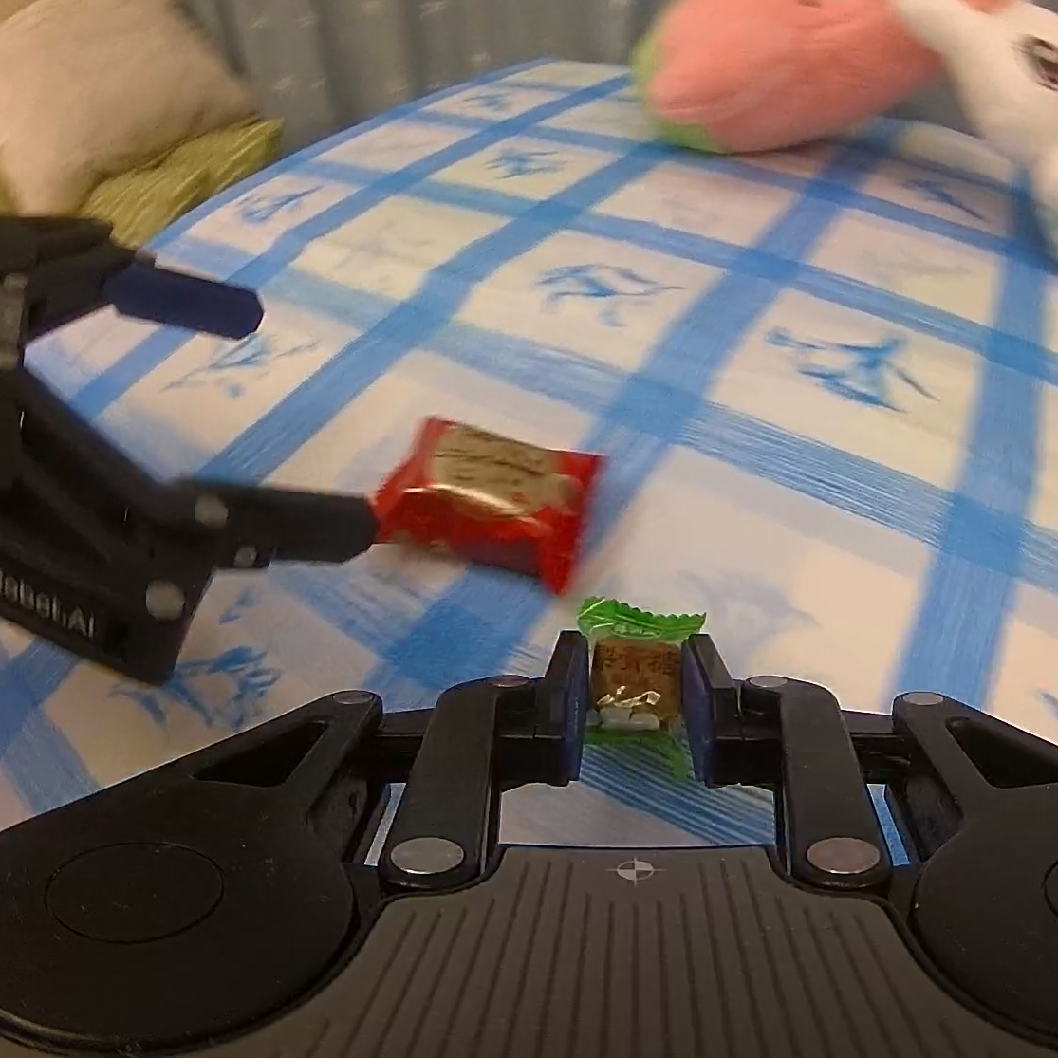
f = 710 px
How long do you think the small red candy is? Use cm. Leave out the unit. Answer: 5
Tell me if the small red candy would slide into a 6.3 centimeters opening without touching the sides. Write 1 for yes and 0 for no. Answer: 1
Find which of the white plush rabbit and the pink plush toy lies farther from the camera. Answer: pink plush toy
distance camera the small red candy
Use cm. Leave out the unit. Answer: 18
